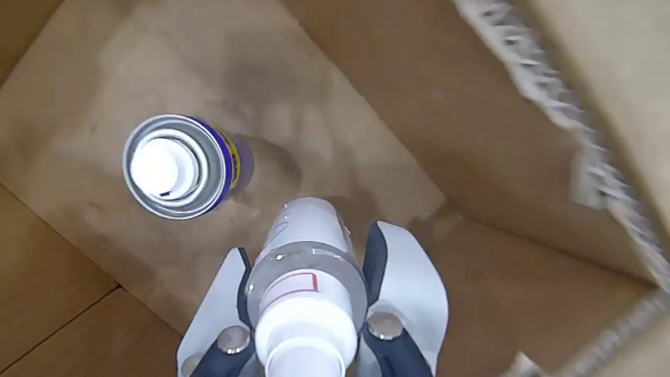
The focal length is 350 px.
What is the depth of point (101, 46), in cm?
22.2
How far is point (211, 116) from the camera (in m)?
0.235
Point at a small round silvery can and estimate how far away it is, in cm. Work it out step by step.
Location: (181, 166)
Endpoints: (162, 216), (205, 122)
Size in the image = sqrt((205 - 162)^2 + (216 - 122)^2) = 103 px
Actual size: about 4.6 cm
Distance = focal length * actual size / size in the image = 350 * 4.6 / 103 = 15.6 cm
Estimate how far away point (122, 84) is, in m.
0.228
